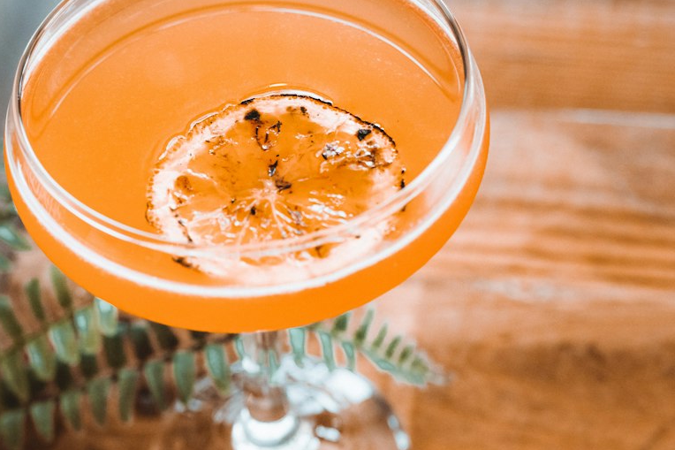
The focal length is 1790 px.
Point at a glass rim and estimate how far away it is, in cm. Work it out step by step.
Location: (251, 247)
Edges: (9, 108), (480, 81)
Size in pixels = sqrt((480 - 9)^2 + (108 - 81)^2) = 472 px
True size ≈ 9.7 cm
Depth = focal length * true size / size in pixels = 1790 * 9.7 / 472 = 36.8 cm
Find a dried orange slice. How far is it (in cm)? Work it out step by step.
Location: (271, 174)
Edges: (147, 199), (395, 150)
Size in pixels = sqrt((395 - 147)^2 + (199 - 150)^2) = 253 px
True size ≈ 5.4 cm
Depth = focal length * true size / size in pixels = 1790 * 5.4 / 253 = 38.2 cm
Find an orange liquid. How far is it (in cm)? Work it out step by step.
Location: (206, 72)
Edges: (13, 188), (454, 49)
Size in pixels = sqrt((454 - 13)^2 + (188 - 49)^2) = 462 px
True size ≈ 10.5 cm
Depth = focal length * true size / size in pixels = 1790 * 10.5 / 462 = 40.7 cm
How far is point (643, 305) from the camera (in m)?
0.456
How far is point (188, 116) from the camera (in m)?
0.402
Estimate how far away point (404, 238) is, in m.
0.365
